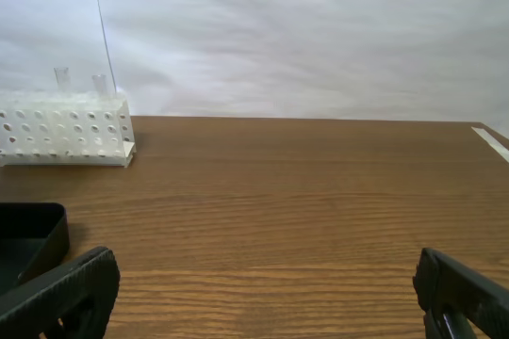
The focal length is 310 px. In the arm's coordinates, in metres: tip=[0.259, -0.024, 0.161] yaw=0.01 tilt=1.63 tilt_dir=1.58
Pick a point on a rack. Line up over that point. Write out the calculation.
Rack: at (57, 138)
Where the gripper would land: below the picture
Error right in the picture ≈ -0.301 m
Error up in the picture ≈ 0.295 m
Picture right, in the arm's axes = (cos(yaw), sin(yaw)) = (cos(0.01), sin(0.01)) = (1.000, 0.010)
Picture up, in the arm's axes = (-sin(yaw), cos(yaw)) = (-0.010, 1.000)
Move = error right · picture right + error up · picture up = -0.301 · (1.000, 0.010) + 0.295 · (-0.010, 1.000) = (-0.304, 0.292) m
Goal = tip + move = (0.259, -0.024) + (-0.304, 0.292) = (-0.045, 0.268) m
Distance to move = √((-0.304)² + 0.292²) = 0.422 m
Lined up before moving (within 0.02 m)? 0.422 ≥ 0.02, so no
